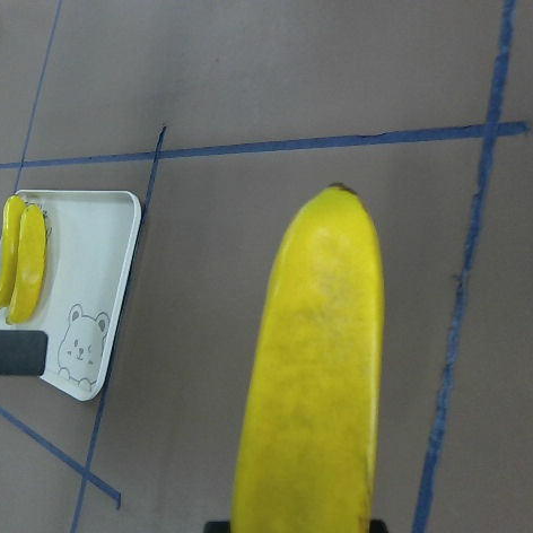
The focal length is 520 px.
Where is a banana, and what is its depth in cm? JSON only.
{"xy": [306, 457], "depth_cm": 12.7}
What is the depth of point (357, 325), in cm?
13.4
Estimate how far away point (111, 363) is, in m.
0.64
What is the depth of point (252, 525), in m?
0.13
